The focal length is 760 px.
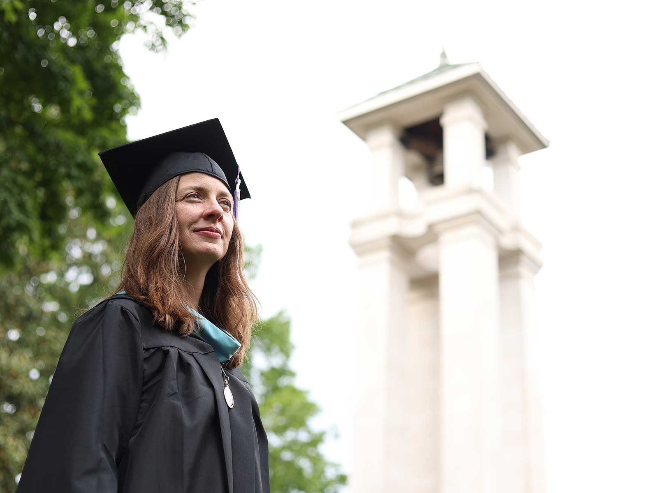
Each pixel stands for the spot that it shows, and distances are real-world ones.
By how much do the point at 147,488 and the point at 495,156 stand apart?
40.1 ft

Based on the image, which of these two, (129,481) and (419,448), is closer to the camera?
(129,481)

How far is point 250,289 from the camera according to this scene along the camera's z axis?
2.67 m

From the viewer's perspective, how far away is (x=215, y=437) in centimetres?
207

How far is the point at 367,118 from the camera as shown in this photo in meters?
13.0

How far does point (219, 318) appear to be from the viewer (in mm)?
2577

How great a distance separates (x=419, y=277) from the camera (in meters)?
12.7

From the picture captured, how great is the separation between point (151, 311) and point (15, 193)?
5844 mm

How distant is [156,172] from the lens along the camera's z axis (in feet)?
8.53

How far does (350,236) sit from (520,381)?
3415 mm

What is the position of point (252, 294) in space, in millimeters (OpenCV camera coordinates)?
(-266, 168, 2647)

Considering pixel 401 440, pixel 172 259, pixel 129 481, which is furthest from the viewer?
pixel 401 440

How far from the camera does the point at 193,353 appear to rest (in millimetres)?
2178

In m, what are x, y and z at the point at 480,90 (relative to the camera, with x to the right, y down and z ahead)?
(2.41, -2.49, 12.16)

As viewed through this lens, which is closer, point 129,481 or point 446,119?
point 129,481

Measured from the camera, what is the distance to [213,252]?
2.34m

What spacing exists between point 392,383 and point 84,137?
5.41 meters

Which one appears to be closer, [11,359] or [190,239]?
[190,239]

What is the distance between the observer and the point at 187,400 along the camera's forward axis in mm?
2057

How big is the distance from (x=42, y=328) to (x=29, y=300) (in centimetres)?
63

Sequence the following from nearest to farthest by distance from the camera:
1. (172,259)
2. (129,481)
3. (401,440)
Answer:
1. (129,481)
2. (172,259)
3. (401,440)

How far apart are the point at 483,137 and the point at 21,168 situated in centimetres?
731

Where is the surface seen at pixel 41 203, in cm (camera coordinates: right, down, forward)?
(-320, -47, 847)
